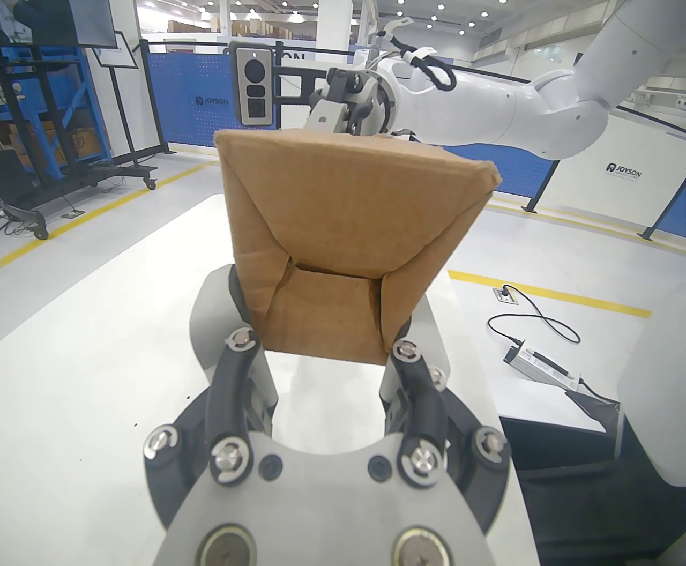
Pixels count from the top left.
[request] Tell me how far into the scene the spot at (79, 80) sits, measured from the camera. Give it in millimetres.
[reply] roughly 1960 mm
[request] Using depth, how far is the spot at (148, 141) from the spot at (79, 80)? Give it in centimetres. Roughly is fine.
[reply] roughly 89 cm
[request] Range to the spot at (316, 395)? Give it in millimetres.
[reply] roughly 285 mm
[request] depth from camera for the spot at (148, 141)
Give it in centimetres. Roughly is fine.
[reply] roughly 284 cm
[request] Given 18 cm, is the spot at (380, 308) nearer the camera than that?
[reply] yep
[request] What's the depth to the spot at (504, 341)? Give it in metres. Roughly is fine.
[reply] roughly 1.21 m
